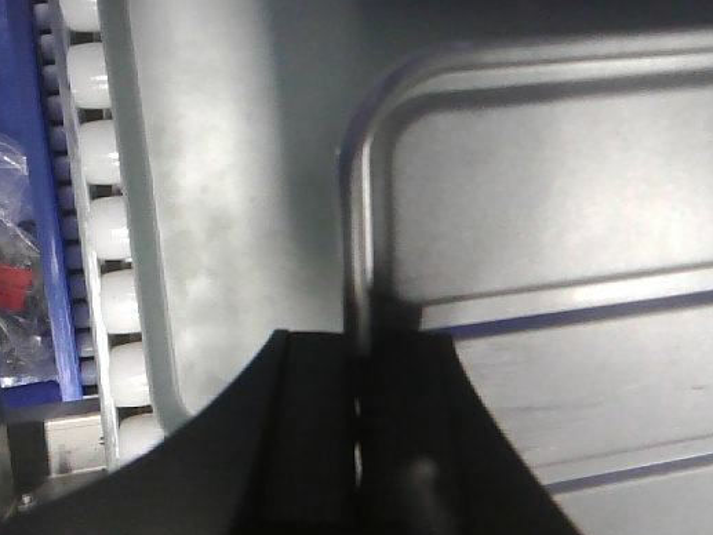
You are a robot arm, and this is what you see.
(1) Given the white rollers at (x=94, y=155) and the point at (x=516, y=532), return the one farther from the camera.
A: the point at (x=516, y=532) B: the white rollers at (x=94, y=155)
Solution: B
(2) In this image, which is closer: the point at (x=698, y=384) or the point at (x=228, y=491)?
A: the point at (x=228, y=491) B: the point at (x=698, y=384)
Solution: A
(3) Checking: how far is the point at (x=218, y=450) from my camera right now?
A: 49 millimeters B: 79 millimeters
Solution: B
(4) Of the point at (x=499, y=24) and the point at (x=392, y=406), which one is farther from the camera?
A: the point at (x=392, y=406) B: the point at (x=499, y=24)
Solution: B
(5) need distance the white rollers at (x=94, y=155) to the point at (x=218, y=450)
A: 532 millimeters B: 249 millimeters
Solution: B
